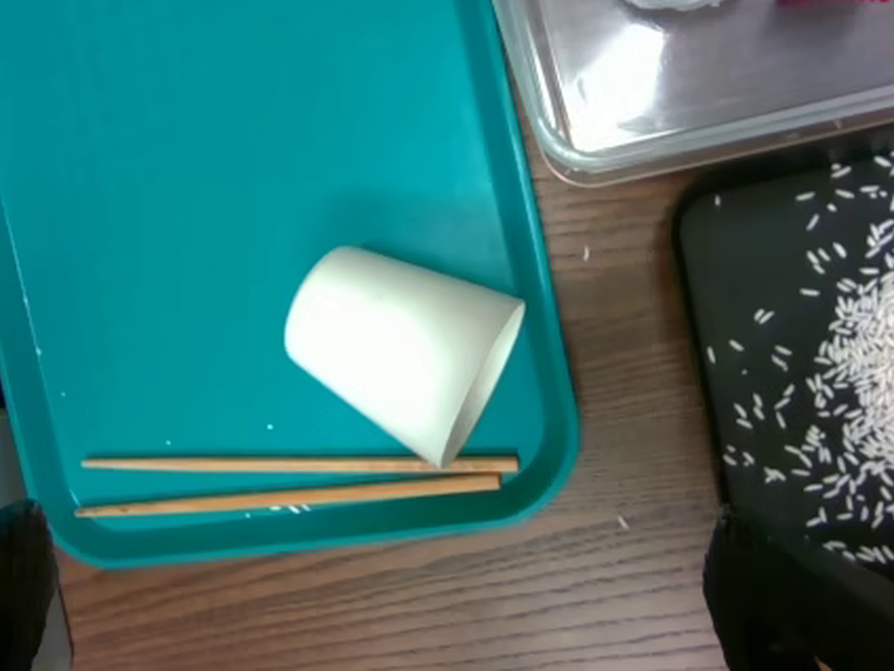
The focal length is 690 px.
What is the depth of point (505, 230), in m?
0.312
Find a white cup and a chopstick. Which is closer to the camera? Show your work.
White cup: at (398, 333), depth ≈ 27.5 cm
Chopstick: at (474, 482), depth ≈ 32.3 cm
Depths: 27.5 < 32.3
Closer: white cup
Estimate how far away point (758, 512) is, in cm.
29.5
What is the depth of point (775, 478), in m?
0.291
